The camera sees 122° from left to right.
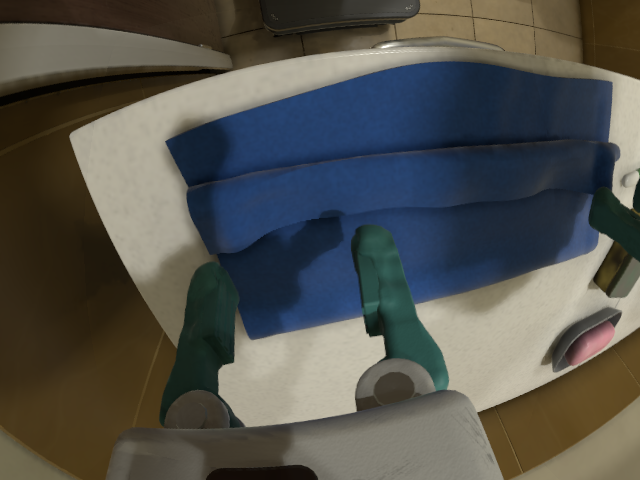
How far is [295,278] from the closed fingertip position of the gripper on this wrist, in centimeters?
6.0

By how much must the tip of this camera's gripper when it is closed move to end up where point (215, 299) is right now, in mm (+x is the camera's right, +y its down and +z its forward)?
(-26, 10, -20)

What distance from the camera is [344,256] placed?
0.17m

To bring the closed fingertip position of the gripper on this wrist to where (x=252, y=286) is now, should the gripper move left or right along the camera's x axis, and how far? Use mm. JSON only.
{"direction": "left", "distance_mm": 30}

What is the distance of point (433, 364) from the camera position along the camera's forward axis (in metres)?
0.06

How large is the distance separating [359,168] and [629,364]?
65.7 centimetres

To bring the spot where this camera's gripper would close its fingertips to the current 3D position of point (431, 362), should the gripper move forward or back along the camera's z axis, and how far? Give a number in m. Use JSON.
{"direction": "back", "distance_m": 0.058}

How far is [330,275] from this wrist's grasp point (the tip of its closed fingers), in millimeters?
63

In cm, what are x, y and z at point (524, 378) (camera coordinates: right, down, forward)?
(29.3, 19.8, 32.8)

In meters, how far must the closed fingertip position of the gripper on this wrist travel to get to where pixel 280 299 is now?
0.07

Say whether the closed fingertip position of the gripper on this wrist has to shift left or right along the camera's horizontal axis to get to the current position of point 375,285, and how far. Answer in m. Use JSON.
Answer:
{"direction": "right", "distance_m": 0.029}

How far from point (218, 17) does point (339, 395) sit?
3.413 feet

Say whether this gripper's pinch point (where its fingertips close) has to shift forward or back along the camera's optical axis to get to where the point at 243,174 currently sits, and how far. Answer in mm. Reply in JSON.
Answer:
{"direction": "forward", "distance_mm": 28}

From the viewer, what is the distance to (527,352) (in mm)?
287

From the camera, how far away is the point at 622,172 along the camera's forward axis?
16.8 centimetres

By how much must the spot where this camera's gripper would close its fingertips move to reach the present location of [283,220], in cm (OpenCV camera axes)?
(-0.7, -2.1, 3.0)

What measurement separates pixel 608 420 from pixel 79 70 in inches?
32.49

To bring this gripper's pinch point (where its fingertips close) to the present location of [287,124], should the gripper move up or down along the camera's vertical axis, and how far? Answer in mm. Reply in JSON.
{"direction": "up", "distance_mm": 67}

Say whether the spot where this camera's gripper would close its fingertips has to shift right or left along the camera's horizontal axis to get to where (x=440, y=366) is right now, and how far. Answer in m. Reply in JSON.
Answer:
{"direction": "right", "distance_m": 0.040}

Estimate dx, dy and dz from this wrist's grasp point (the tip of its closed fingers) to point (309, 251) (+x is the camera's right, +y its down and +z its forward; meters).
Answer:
(0.006, -0.005, 0.049)
